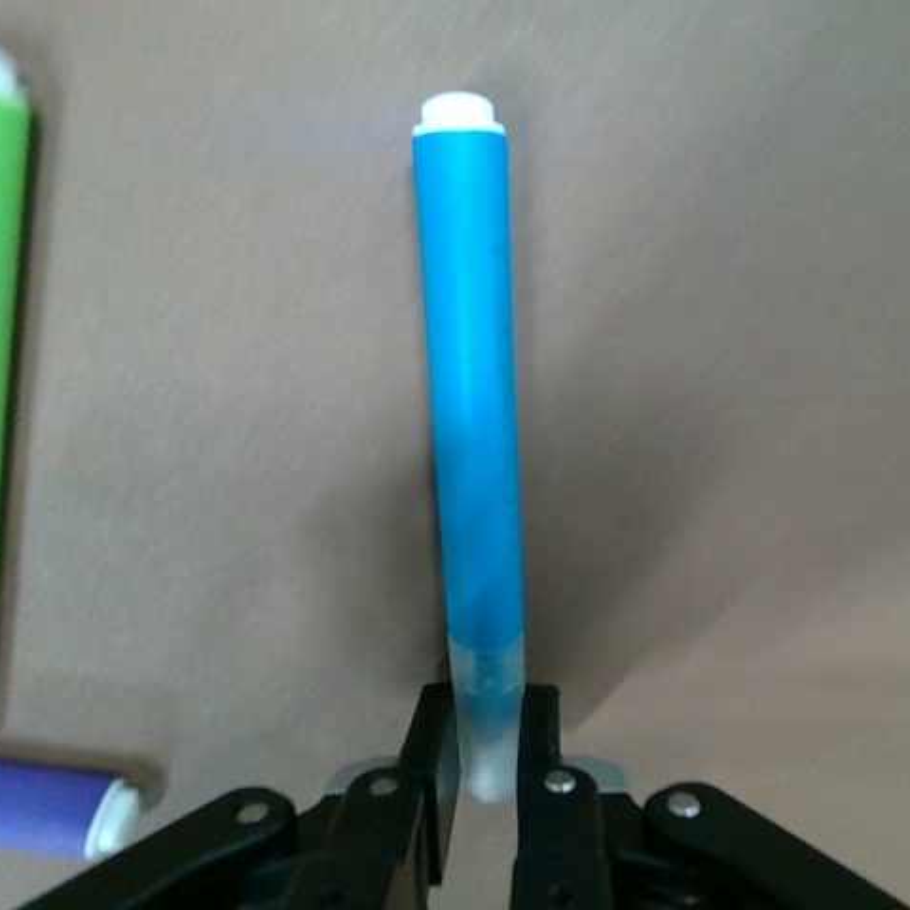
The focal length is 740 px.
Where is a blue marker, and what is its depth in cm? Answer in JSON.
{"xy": [459, 137], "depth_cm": 10.9}
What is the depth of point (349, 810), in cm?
11.0
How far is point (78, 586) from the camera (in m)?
0.14
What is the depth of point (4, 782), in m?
0.14
